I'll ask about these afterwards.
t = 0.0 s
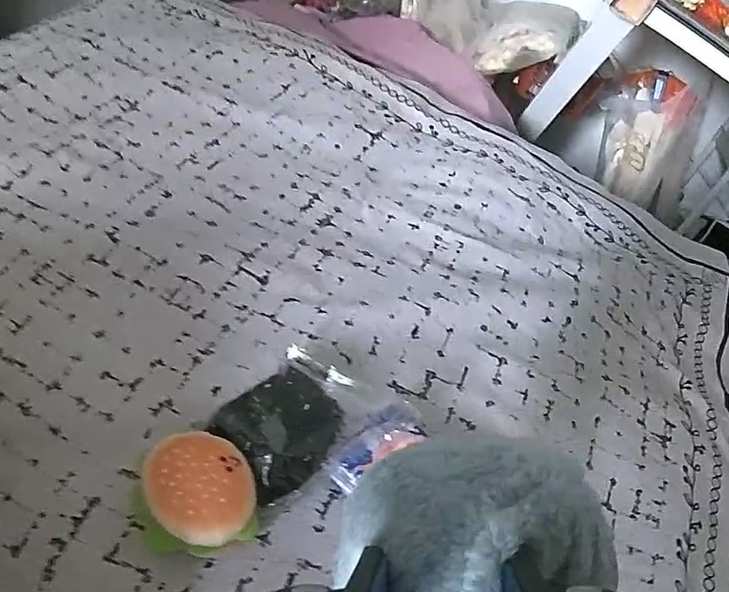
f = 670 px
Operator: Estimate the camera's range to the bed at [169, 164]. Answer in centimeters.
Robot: 48.4 centimeters
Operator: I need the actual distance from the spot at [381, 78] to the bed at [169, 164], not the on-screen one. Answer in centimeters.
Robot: 29.5 centimeters
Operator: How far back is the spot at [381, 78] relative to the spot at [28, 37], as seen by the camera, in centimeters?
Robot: 15.0 centimeters
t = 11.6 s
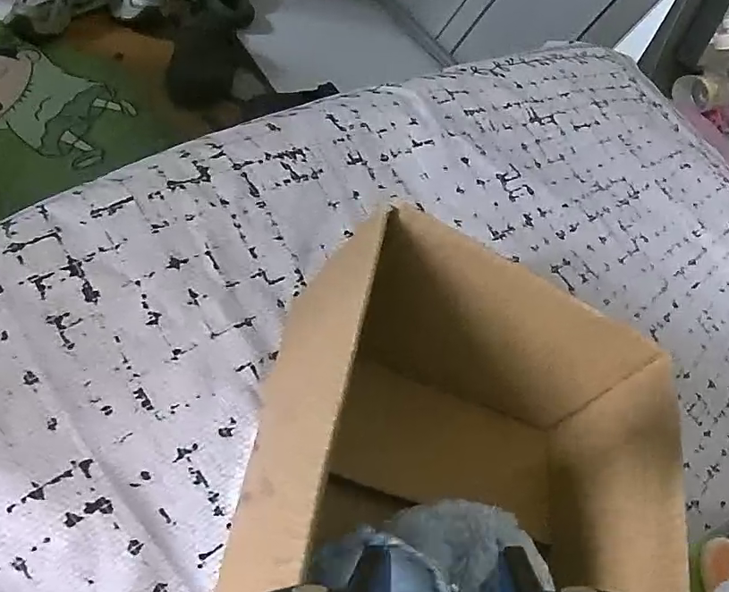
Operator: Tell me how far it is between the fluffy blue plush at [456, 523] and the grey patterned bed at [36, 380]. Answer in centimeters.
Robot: 17.6 centimeters
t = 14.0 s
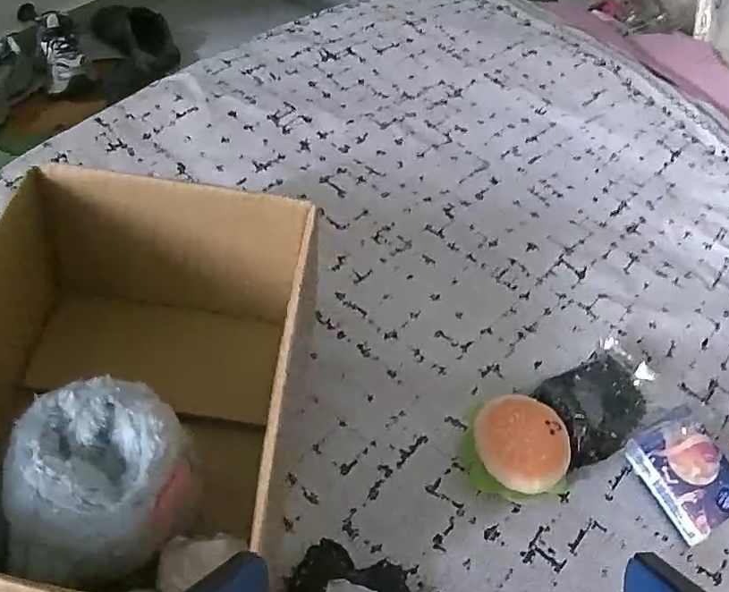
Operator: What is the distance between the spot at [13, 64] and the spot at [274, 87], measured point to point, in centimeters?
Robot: 92.4 centimeters
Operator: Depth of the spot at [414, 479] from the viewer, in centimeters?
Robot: 33.4 centimeters
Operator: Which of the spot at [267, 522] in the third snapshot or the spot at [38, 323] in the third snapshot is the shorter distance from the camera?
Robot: The spot at [267, 522] in the third snapshot
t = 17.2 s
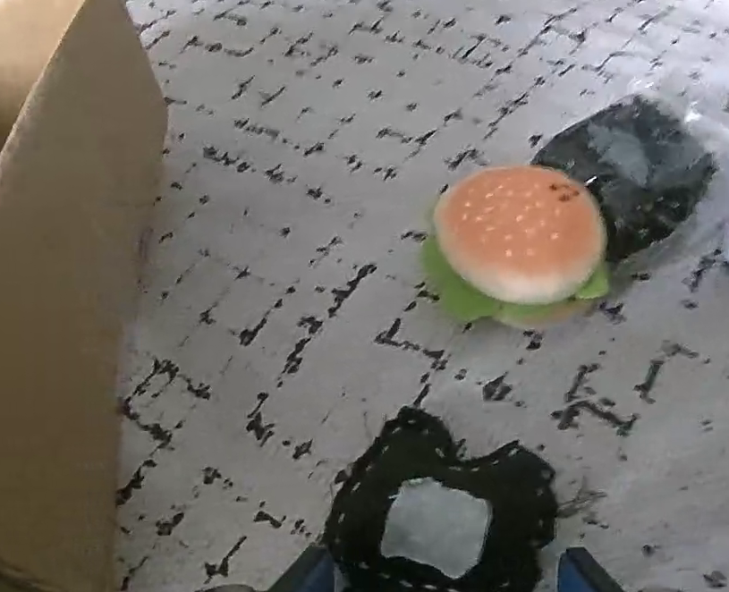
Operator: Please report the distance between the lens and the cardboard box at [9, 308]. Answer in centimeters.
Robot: 12.8 centimeters
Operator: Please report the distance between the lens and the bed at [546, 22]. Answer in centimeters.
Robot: 32.1 centimeters
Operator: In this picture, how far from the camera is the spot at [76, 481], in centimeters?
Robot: 14.8 centimeters
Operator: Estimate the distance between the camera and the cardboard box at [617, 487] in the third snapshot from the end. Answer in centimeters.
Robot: 28.0 centimeters
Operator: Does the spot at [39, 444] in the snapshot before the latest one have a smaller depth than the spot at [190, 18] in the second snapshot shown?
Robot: Yes
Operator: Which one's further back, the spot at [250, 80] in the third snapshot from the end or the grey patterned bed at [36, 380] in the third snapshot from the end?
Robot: The spot at [250, 80] in the third snapshot from the end
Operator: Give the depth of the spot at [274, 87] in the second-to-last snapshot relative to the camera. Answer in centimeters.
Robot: 53.6 centimeters
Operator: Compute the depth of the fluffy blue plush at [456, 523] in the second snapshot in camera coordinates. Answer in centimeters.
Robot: 22.4 centimeters
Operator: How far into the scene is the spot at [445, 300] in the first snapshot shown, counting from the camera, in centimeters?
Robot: 45.3 centimeters
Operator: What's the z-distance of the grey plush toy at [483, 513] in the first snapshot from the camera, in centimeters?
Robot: 13.7 centimeters
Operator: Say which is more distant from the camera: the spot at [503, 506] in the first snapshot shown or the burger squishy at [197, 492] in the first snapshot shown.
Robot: The burger squishy at [197, 492] in the first snapshot shown
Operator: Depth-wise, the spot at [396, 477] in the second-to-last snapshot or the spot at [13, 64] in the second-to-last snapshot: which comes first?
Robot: The spot at [396, 477] in the second-to-last snapshot
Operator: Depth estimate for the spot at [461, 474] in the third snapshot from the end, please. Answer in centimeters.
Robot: 31.3 centimeters
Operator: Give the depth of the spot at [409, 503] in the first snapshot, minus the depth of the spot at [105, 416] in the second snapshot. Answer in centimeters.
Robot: -11.5 centimeters
